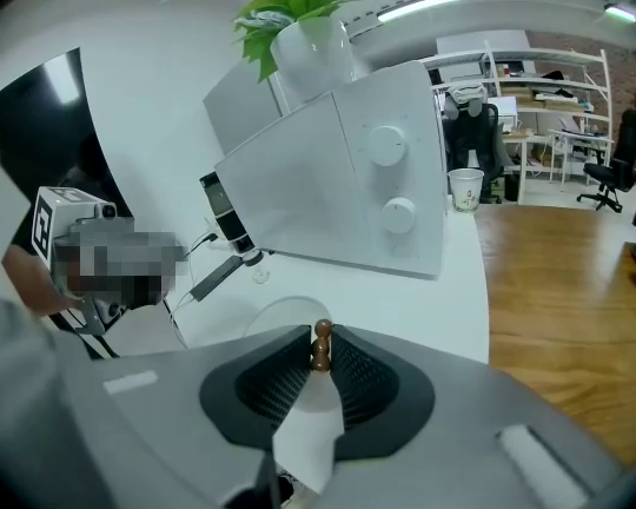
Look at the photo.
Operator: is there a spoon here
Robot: Yes.
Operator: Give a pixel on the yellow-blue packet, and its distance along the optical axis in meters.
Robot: There isn't a yellow-blue packet in this view.
